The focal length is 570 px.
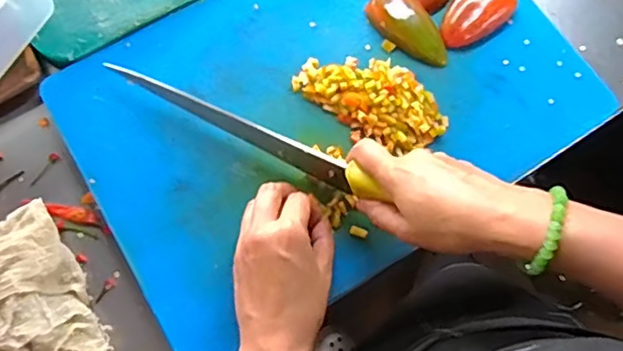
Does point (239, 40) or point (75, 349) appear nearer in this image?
point (75, 349)

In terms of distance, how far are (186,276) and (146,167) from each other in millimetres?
101

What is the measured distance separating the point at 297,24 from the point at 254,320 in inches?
11.10

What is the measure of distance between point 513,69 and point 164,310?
37.8 cm

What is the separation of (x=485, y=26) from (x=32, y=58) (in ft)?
1.382

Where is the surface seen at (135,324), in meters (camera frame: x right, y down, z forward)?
(-0.147, 0.123, 0.485)

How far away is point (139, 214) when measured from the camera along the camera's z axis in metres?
0.487

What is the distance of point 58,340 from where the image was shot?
1.516 ft

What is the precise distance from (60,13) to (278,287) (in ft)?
1.089

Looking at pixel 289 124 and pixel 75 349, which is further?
pixel 289 124

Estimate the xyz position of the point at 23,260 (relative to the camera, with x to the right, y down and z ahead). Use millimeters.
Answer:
(-227, 66, 454)

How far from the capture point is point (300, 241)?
408mm

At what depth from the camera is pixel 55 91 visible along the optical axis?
50.7 centimetres

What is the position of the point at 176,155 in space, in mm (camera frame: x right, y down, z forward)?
(-119, -18, 502)

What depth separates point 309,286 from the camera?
1.336ft

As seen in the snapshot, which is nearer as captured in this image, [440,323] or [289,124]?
[289,124]

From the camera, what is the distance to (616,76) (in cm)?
55.2

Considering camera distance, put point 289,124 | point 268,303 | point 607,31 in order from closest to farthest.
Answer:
point 268,303 → point 289,124 → point 607,31

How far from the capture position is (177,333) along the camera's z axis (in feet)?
1.523

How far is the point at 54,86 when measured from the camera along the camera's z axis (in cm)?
50.8

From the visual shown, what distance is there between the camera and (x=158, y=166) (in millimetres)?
499

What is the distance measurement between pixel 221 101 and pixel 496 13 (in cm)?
26.9

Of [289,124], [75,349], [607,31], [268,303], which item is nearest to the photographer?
[268,303]
